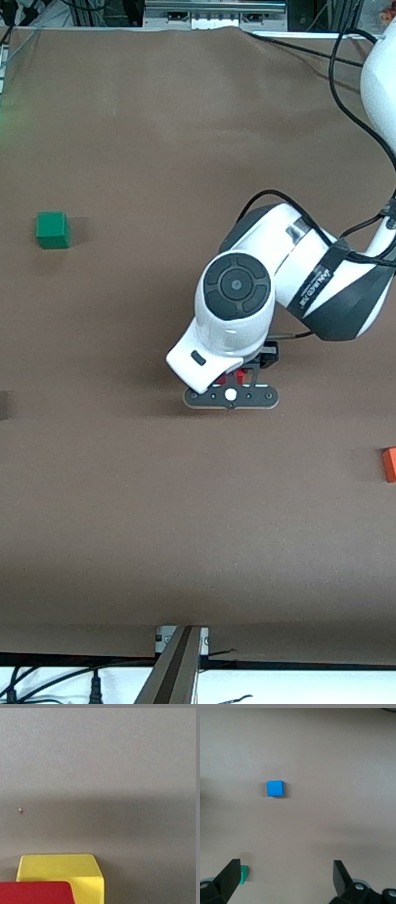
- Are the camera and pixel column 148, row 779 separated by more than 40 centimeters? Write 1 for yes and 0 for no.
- 0
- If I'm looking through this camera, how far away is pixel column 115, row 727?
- around 23.9 centimeters
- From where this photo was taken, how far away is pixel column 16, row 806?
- around 23.7 centimeters
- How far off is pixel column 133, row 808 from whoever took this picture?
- around 24.9 centimeters
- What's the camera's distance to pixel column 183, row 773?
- around 25.1 centimeters
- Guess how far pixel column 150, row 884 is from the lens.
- around 26.0 centimeters
